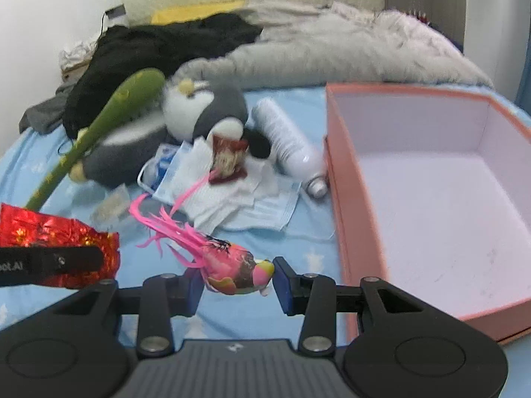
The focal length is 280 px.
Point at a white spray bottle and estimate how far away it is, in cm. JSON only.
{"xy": [301, 161], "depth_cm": 34.9}
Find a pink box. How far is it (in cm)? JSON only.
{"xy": [430, 169], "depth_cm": 35.4}
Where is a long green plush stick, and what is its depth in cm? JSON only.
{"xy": [142, 87], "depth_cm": 39.2}
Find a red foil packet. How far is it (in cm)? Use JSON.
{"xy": [21, 227], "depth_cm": 14.5}
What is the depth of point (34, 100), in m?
1.348
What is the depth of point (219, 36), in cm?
67.9
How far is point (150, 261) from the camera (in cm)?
32.1
